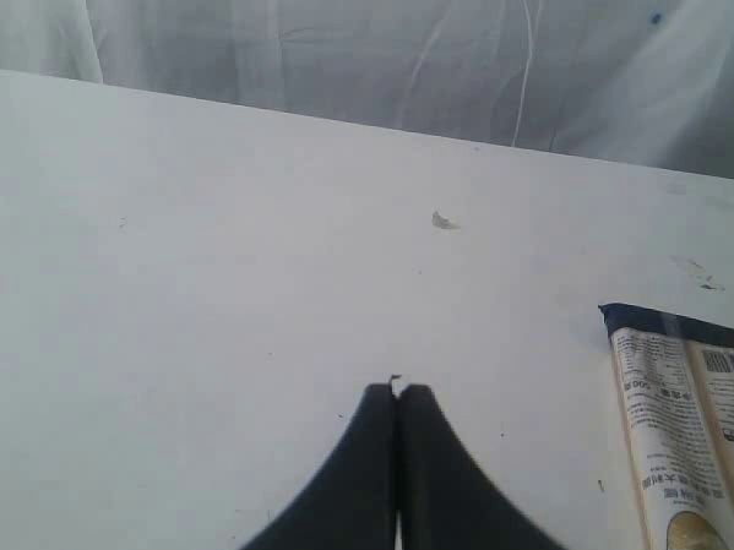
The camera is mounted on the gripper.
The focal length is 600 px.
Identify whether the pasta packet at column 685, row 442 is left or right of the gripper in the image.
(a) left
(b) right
b
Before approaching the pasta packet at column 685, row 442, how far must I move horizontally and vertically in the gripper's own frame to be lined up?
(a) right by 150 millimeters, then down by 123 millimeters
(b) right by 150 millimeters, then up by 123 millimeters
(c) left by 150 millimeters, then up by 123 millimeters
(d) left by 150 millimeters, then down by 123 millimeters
a
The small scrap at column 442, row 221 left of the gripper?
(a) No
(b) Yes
a
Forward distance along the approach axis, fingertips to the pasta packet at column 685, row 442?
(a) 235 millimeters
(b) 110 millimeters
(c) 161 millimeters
c
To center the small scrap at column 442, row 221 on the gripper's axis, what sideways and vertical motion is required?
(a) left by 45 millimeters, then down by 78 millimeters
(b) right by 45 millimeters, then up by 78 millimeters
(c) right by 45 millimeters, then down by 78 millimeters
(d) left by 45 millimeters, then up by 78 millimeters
c
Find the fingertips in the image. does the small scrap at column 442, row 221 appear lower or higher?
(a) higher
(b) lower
a
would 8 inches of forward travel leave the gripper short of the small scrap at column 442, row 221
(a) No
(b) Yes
b
